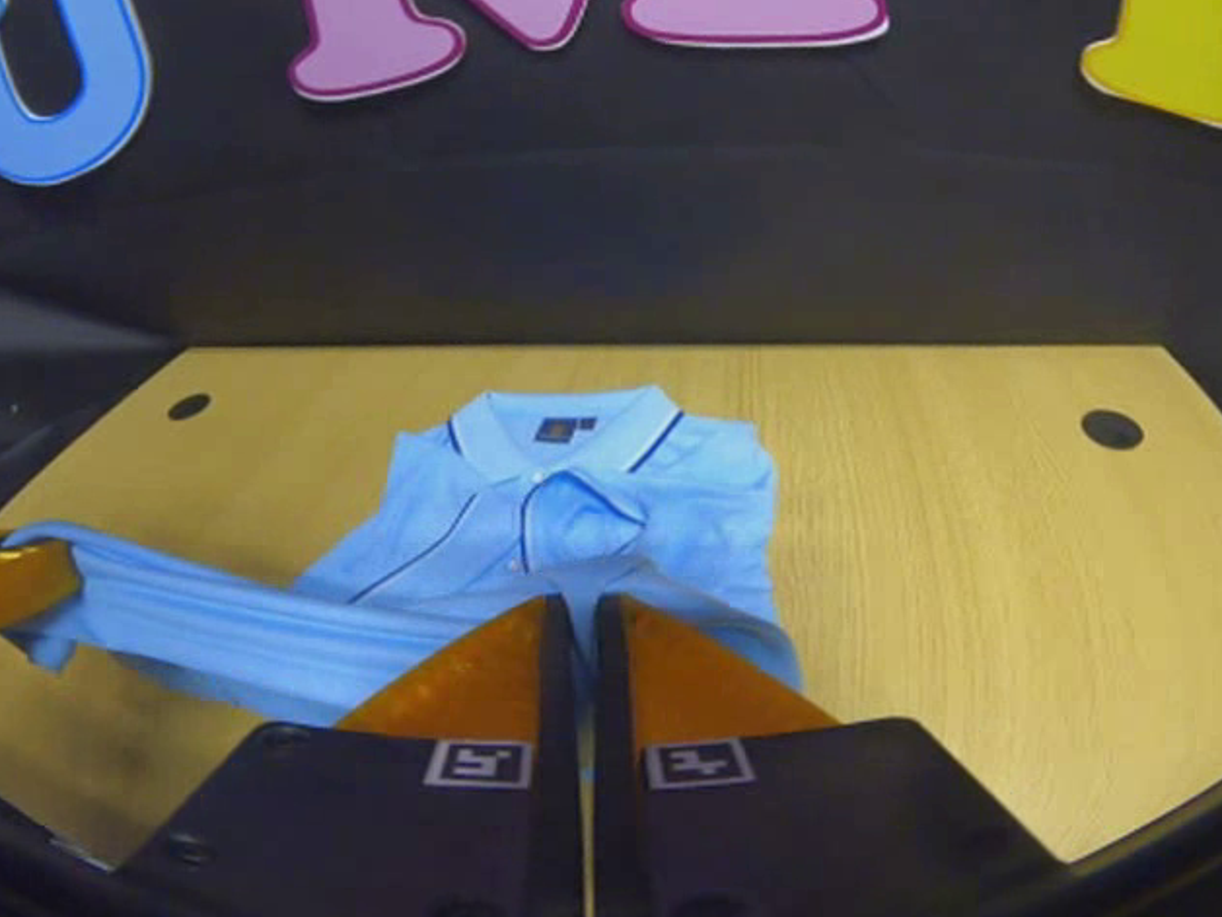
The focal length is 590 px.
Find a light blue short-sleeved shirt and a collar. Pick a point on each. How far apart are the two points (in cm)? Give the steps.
Light blue short-sleeved shirt: pixel (578, 495), depth ≈ 39.5 cm
Collar: pixel (639, 413), depth ≈ 46.6 cm
Difference in the image plane ≈ 7.6 cm
Depth difference = 46.6 - 39.5 = 7.1 cm
Total distance = √(difference in the image plane² + depth difference²) = √(7.6² + 7.1²) = 10.4 cm
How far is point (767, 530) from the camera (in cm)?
35.8
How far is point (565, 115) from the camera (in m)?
0.350
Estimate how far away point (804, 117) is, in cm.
32.2
